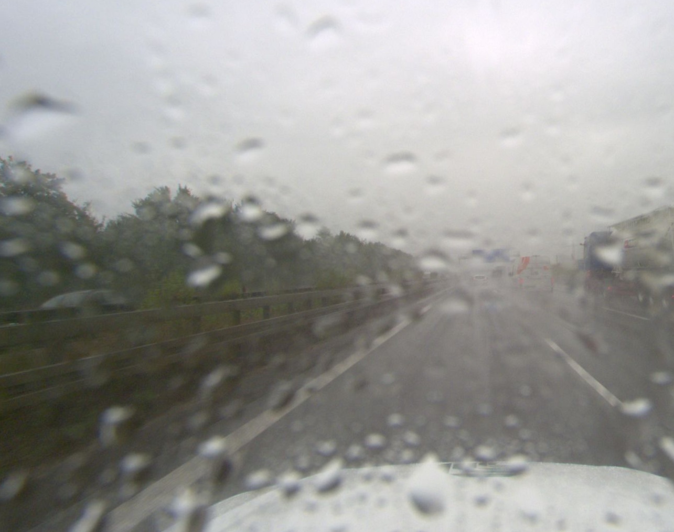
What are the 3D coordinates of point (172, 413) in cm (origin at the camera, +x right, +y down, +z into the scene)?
(-178, 169, 662)

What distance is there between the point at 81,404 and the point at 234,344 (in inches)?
102

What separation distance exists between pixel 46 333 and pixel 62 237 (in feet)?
120

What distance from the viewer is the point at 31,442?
558 centimetres

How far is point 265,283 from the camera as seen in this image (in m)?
19.0

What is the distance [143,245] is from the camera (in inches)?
1975

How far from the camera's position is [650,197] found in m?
14.8

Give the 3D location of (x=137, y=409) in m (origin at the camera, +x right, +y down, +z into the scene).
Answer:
(-2.13, 1.62, 6.60)

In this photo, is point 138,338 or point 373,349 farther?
point 373,349

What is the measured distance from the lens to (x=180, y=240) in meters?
56.3

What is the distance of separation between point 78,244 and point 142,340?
117 ft

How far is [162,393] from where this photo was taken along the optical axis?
7342 mm

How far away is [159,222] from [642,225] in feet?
159

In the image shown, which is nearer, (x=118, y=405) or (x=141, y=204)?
(x=118, y=405)

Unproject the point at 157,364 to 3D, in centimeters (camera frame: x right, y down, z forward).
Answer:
(-205, 119, 703)

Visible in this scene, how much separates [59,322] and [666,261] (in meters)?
16.0

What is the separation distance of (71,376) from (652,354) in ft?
27.0

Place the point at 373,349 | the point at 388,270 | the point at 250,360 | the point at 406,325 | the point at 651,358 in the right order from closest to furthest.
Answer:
the point at 651,358 → the point at 250,360 → the point at 373,349 → the point at 406,325 → the point at 388,270

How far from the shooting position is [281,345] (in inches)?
438

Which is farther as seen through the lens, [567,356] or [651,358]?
[567,356]

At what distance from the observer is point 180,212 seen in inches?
2232

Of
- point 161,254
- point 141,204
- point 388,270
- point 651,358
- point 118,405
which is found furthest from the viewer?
point 141,204

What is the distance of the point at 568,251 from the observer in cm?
5954
